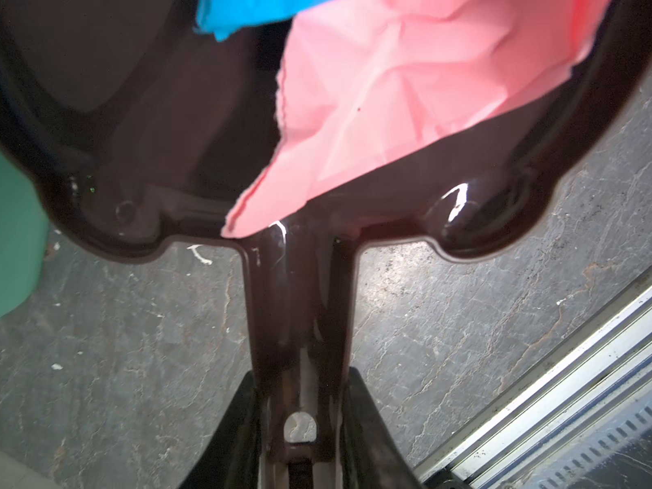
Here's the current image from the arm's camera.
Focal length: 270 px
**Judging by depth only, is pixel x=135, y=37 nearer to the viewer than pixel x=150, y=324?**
yep

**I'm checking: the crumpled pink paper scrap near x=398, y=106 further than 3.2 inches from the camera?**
nope

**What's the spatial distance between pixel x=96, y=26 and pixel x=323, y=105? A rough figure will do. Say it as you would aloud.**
two inches

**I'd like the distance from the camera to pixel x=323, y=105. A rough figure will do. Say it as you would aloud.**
two inches

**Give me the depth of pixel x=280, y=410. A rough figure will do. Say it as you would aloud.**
three inches

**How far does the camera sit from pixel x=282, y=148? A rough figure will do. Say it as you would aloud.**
two inches

